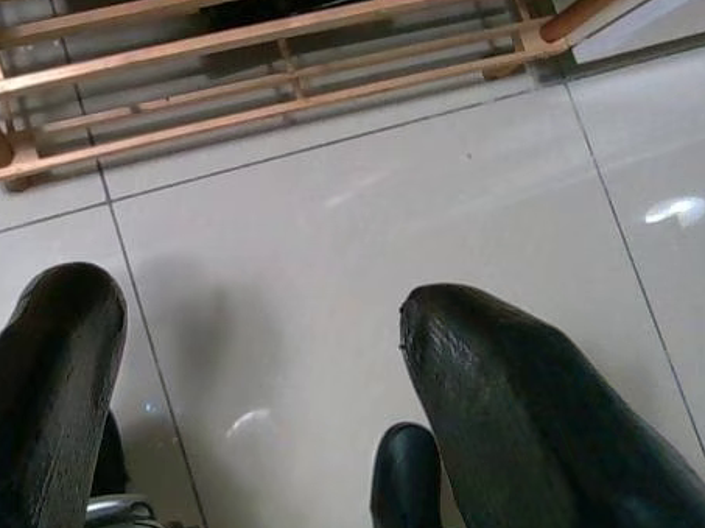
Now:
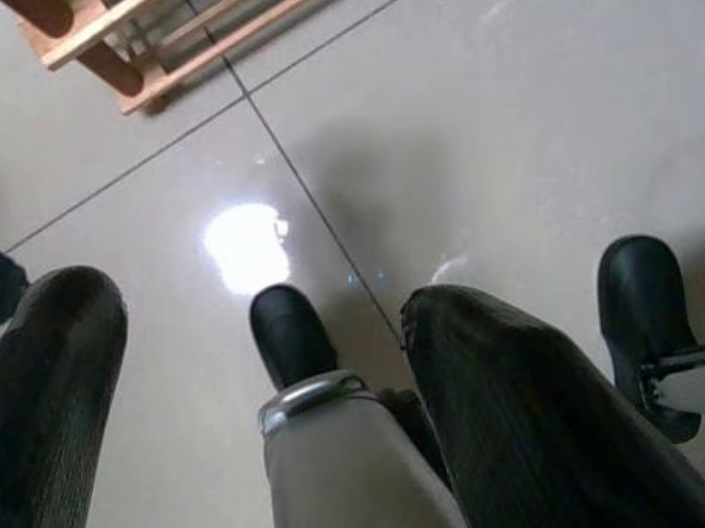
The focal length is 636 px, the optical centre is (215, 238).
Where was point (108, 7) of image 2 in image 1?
[5, 76]
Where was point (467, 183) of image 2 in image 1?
[286, 340]
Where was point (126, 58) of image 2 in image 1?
[4, 130]
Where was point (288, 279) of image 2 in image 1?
hidden
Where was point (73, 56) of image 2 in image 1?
out of view
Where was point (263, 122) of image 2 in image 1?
[118, 232]
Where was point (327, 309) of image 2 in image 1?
[128, 431]
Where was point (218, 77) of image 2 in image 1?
[87, 177]
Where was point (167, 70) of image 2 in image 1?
[40, 154]
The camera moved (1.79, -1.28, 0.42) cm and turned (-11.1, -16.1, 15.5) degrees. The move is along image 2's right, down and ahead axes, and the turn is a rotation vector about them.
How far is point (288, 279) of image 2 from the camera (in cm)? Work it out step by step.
In image 1: hidden, so can't triangulate
Depth by eye: about 66.2 cm
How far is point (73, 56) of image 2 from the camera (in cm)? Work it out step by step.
In image 1: out of view, so can't triangulate
Depth by eye: about 44.5 cm
